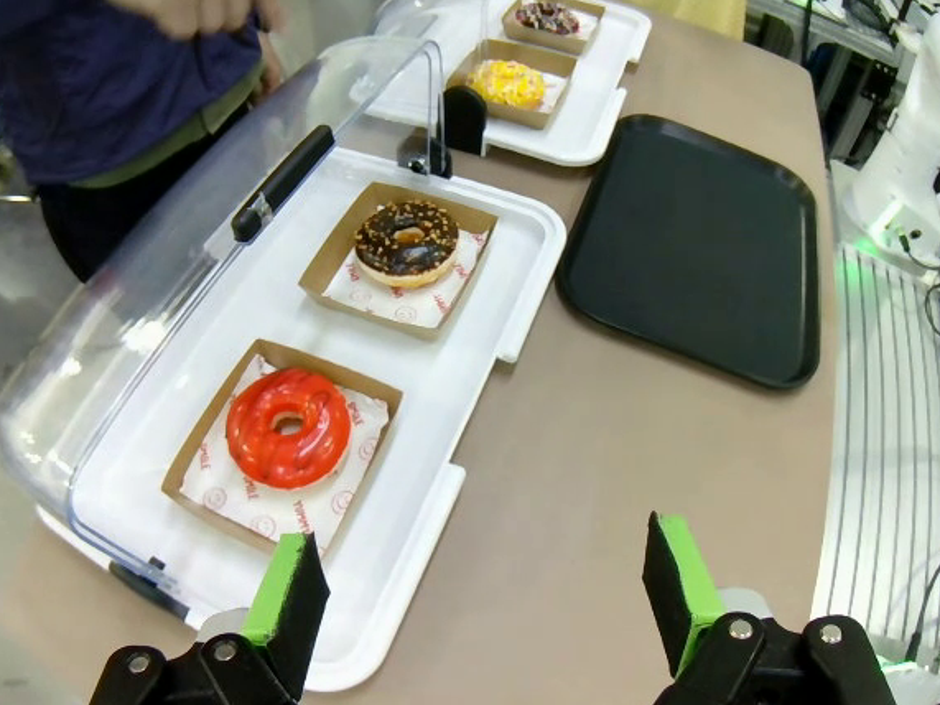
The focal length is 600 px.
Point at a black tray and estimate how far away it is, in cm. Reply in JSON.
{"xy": [688, 257], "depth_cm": 55.6}
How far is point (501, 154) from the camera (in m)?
0.634
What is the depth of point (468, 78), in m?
0.674
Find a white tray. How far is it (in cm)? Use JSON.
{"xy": [381, 550], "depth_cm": 39.6}
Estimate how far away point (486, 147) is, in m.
0.637
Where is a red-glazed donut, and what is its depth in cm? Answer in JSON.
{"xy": [279, 460], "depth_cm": 39.9}
